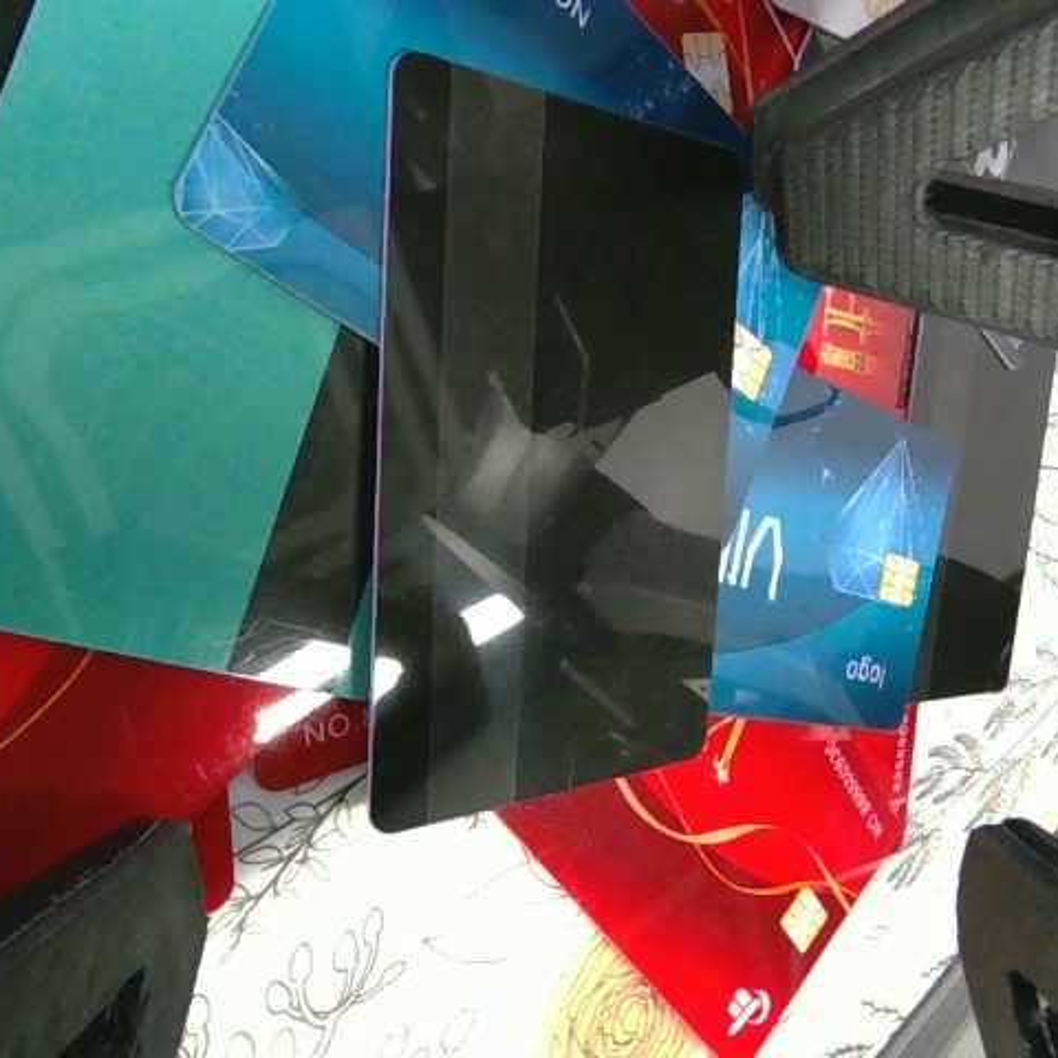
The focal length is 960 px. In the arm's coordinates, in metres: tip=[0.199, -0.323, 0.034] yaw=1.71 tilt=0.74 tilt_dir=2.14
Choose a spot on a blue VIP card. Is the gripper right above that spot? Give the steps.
Blue VIP card: pixel (836, 538)
Spot straight below the gripper: (453, 792)
Error right in the image ≈ 0.072 m
Error up in the image ≈ 0.022 m
Image right, in the arm's axes = (cos(yaw), sin(yaw)) = (cos(1.71), sin(1.71)) = (-0.139, 0.990)
Image up, in the arm's axes = (-sin(yaw), cos(yaw)) = (-0.990, -0.139)
Move = error right · image right + error up · image up = 0.072 · (-0.139, 0.990) + 0.022 · (-0.990, -0.139) = (-0.032, 0.068) m
Goal = tip + move = (0.199, -0.323) + (-0.032, 0.068) = (0.167, -0.255) m
Distance to move = √((-0.032)² + 0.068²) = 0.075 m
Lined up (within 0.02 m)? 0.075 ≥ 0.02, so no
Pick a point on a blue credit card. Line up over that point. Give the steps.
Blue credit card: pixel (283, 175)
Spot straight below the gripper: (453, 792)
Error right in the image ≈ -0.018 m
Error up in the image ≈ 0.069 m
Image right, in the arm's axes = (cos(yaw), sin(yaw)) = (cos(1.71), sin(1.71)) = (-0.139, 0.990)
Image up, in the arm's axes = (-sin(yaw), cos(yaw)) = (-0.990, -0.139)
Move = error right · image right + error up · image up = -0.018 · (-0.139, 0.990) + 0.069 · (-0.990, -0.139) = (-0.066, -0.027) m
Goal = tip + move = (0.199, -0.323) + (-0.066, -0.027) = (0.133, -0.350) m
Distance to move = √((-0.066)² + (-0.027)²) = 0.071 m
Lined up before moving (within 0.02 m)? 0.071 ≥ 0.02, so no
